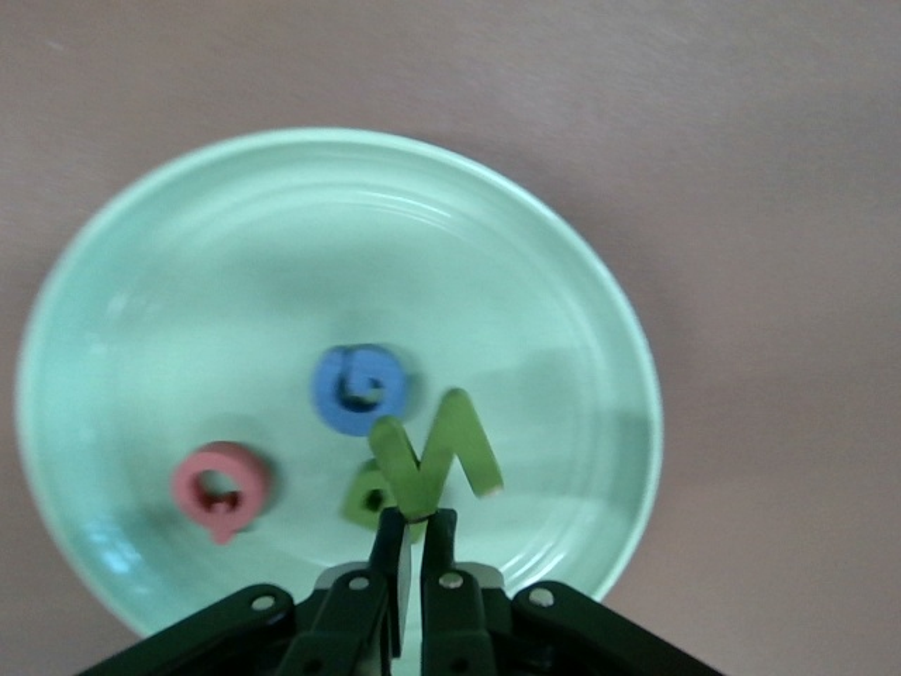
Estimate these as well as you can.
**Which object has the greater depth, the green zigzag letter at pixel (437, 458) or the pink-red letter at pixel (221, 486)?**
The pink-red letter sits farther back.

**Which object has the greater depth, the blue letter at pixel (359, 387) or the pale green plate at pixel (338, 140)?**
The blue letter sits farther back.

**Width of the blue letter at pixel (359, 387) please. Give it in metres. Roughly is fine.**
roughly 0.03 metres

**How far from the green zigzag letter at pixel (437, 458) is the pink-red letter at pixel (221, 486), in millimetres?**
Looks like 90 millimetres.

